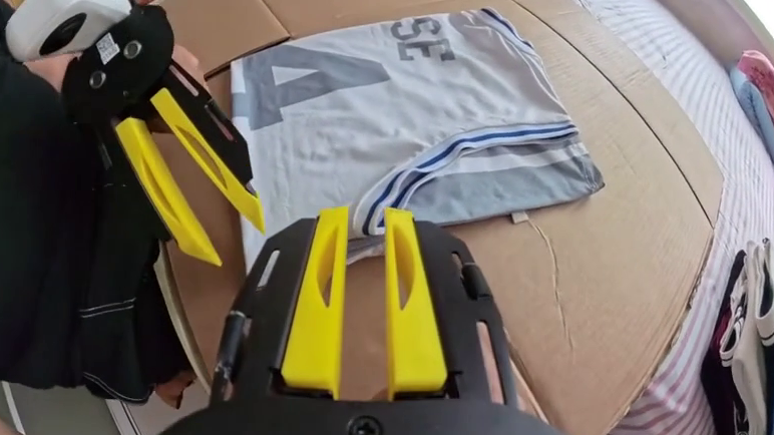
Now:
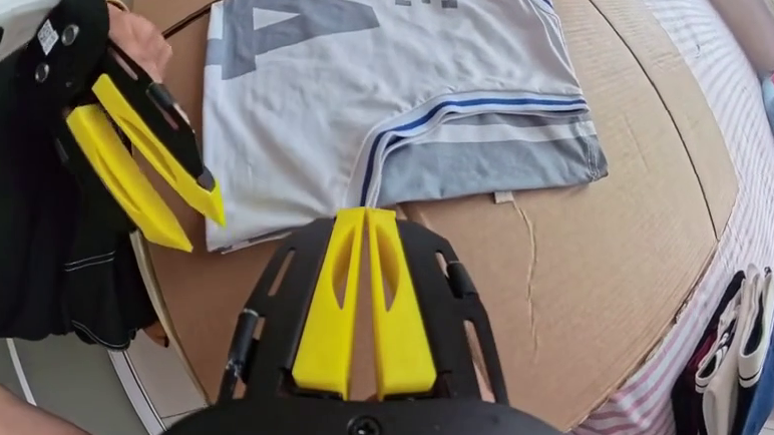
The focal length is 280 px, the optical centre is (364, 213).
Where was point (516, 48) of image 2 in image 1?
[509, 89]
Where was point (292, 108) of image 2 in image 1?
[322, 154]
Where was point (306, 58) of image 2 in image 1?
[329, 109]
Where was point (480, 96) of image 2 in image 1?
[487, 132]
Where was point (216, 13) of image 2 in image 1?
[236, 70]
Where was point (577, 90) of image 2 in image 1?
[566, 117]
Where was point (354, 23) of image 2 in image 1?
[368, 78]
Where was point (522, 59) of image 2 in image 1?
[516, 98]
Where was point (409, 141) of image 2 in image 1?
[434, 175]
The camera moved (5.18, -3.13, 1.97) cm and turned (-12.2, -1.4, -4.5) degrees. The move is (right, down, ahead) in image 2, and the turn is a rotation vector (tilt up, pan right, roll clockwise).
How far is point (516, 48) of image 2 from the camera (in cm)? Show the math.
Same point in image 1: (509, 89)
Lens distortion: too large to triangulate
Depth by eye ≈ 32.9 cm
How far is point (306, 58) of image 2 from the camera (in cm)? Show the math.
Same point in image 1: (329, 109)
Lens distortion: too large to triangulate
Depth by eye ≈ 34.4 cm
